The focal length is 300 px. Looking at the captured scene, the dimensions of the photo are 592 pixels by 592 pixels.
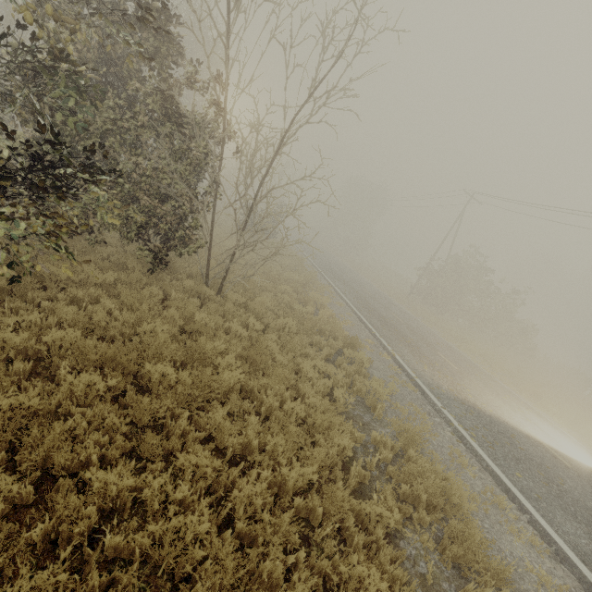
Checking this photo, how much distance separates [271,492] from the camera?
13.5ft

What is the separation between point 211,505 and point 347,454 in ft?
8.55

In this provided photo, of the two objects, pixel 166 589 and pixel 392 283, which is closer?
pixel 166 589

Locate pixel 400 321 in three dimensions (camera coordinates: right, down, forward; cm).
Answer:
(622, 152, 1769)

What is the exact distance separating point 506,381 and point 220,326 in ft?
54.4

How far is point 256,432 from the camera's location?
504cm

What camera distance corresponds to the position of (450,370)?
12.5 meters

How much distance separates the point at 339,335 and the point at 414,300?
24.0 m

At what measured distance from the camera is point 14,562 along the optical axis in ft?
8.61

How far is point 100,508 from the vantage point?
10.3 feet

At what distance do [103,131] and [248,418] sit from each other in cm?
780

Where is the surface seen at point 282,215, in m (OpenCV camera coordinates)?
(-1.18, -7.14, 26.11)

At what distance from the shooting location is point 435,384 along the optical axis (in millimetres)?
10359

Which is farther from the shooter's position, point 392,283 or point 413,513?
point 392,283

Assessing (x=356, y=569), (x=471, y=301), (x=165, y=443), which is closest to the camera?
(x=356, y=569)

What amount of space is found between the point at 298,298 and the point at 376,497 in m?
9.79

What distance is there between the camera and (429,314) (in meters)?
24.9

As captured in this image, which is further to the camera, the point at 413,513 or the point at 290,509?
the point at 413,513

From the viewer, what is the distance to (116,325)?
19.9 feet

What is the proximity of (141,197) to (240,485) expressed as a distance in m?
7.26

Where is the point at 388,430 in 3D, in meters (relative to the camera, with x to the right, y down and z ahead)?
(2.14, 3.09, 6.80)

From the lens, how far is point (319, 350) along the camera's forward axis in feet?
31.3

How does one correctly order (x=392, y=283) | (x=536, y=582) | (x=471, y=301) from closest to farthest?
(x=536, y=582), (x=471, y=301), (x=392, y=283)
